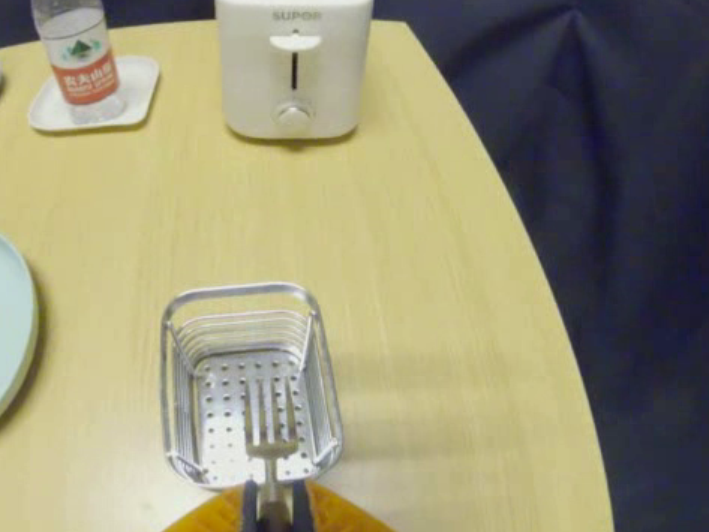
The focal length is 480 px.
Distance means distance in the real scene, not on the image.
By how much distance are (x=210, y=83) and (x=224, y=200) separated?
0.659ft

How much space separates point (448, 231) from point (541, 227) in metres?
0.654

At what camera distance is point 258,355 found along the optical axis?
29.4cm

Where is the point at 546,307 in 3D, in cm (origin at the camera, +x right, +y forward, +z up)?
(15.4, 36.4, -3.7)

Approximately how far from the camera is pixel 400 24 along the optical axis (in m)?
0.641

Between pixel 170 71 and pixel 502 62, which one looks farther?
pixel 502 62

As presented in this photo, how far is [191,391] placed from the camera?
26.2 centimetres

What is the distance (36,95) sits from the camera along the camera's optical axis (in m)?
0.449

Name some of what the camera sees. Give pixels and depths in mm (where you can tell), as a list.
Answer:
- fork [270, 429]
- wire cutlery holder [308, 325]
- water bottle [75, 36]
- white toaster [294, 41]: 318 mm

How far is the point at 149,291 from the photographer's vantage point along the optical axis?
0.325 m

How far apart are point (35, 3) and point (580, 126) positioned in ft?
2.790

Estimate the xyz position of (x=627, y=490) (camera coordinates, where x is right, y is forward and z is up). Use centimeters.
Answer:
(56.6, 74.0, -49.4)

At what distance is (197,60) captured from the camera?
50.8 cm

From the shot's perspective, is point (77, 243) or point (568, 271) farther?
point (568, 271)

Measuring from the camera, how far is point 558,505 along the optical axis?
26.2cm

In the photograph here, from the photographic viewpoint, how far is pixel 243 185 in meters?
0.399

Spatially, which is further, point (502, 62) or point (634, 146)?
point (502, 62)

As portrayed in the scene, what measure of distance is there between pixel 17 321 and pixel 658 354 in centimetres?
89.2
